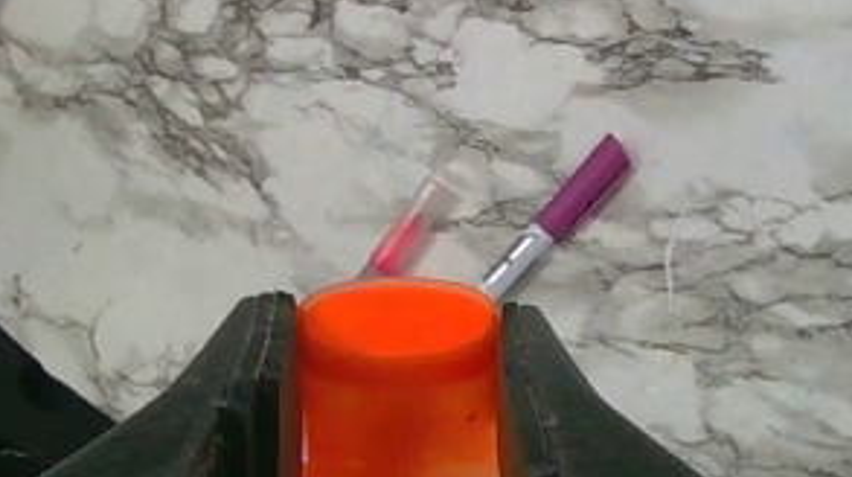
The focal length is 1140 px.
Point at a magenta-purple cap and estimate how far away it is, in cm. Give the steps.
Position in the image: (574, 205)
Opposite edges: (548, 235), (623, 146)
Span in the image = √((623 - 548)² + (235 - 146)²) = 116 px
Physical span ≈ 4.1 cm
Depth = focal length · physical span / span in the image = 1140 · 4.1 / 116 = 40.3 cm
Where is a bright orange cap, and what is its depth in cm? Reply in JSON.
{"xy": [394, 353], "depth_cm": 13.5}
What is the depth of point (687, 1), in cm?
41.9
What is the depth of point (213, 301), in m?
0.469
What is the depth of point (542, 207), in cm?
42.1
